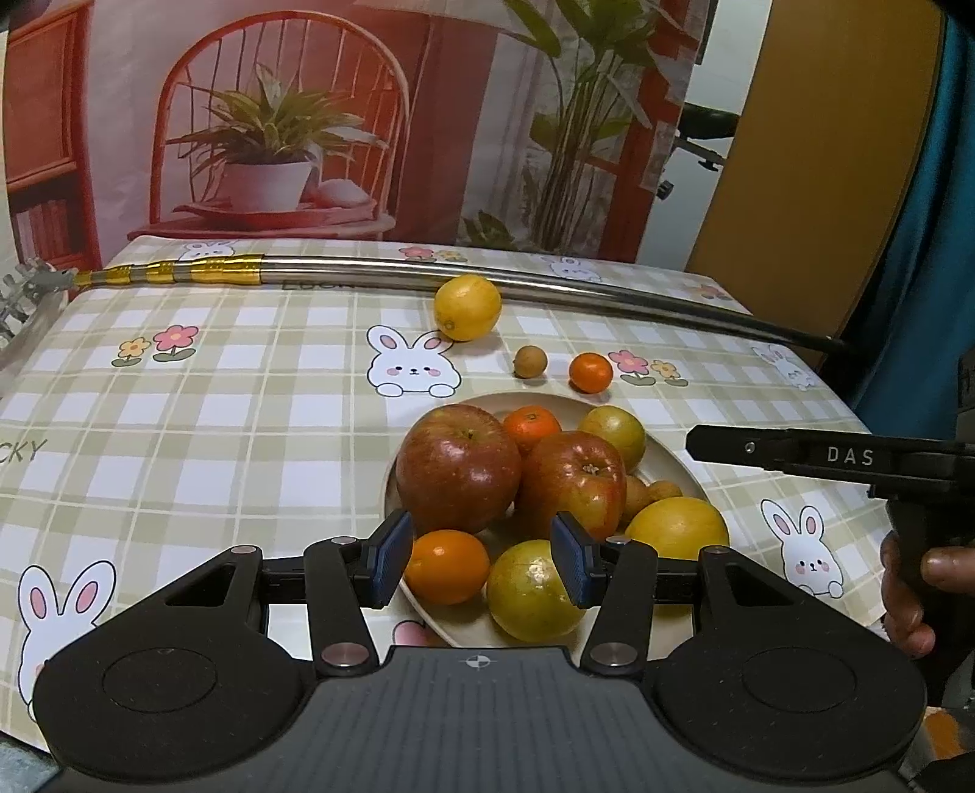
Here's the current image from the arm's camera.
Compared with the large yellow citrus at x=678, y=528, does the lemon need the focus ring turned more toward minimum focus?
no
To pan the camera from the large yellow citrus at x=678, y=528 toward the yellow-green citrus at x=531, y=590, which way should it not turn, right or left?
right
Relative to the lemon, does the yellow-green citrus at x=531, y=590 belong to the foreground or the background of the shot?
the foreground
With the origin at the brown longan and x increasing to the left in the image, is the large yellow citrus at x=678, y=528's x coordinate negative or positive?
negative
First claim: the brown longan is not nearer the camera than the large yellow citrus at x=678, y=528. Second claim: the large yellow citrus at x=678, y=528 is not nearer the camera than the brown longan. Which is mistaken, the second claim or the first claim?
the second claim
